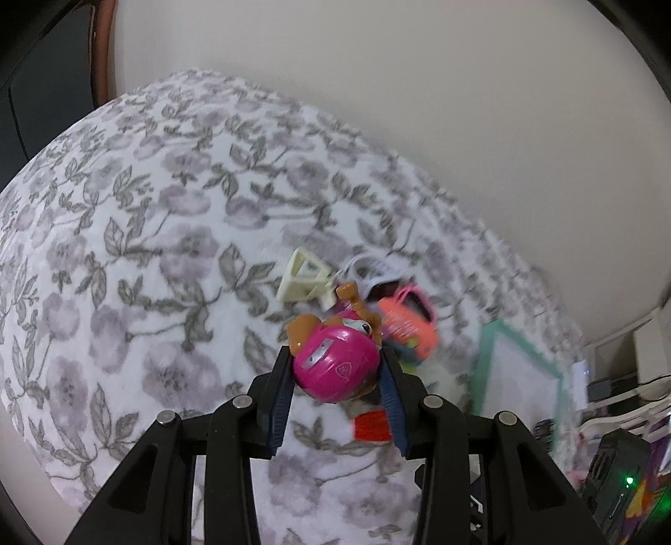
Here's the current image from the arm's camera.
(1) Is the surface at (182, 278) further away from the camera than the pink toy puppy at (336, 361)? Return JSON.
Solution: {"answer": true}
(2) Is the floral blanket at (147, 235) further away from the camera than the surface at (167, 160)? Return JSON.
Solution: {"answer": false}
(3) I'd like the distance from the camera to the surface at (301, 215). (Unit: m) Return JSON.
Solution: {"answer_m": 0.292}
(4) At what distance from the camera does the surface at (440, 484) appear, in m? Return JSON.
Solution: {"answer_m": 0.044}
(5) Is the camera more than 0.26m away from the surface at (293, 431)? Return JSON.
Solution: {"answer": false}
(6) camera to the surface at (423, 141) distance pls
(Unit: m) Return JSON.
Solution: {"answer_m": 0.415}
